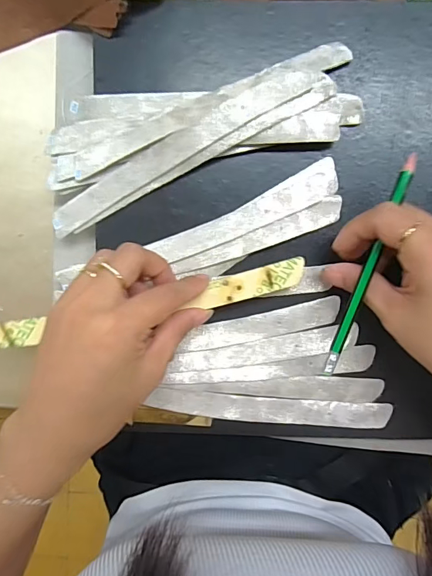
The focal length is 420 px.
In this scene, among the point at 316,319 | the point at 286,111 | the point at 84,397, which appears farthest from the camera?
the point at 316,319

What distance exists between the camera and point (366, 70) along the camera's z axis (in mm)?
282

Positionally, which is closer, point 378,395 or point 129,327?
point 129,327

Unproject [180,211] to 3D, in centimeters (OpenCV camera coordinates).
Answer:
(-2.5, -5.5, 29.9)

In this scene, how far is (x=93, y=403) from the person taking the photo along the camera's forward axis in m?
0.218

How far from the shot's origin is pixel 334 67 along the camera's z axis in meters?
0.279

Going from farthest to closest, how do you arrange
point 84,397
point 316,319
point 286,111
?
point 316,319
point 286,111
point 84,397

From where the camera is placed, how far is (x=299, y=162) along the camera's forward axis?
0.291 m

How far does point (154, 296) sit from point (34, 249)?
14.5cm

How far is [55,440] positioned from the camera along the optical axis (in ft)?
0.731

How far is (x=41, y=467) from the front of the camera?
0.226 m

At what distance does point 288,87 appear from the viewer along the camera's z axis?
10.49 inches

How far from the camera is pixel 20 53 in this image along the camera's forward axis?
1.009 ft

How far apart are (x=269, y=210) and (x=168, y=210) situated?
7.2 cm

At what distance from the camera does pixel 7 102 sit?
0.316 meters

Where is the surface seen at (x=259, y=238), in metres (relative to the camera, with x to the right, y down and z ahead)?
(0.030, -0.034, 0.291)

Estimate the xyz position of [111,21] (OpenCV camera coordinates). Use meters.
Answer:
(-0.068, -0.174, 0.274)

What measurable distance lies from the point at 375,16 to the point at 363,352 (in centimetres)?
22.8

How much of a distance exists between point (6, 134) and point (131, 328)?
204 mm

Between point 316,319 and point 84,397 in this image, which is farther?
point 316,319

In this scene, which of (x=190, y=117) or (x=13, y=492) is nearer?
(x=13, y=492)

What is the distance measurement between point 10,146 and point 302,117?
8.55 inches

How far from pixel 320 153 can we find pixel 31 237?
22.5 centimetres
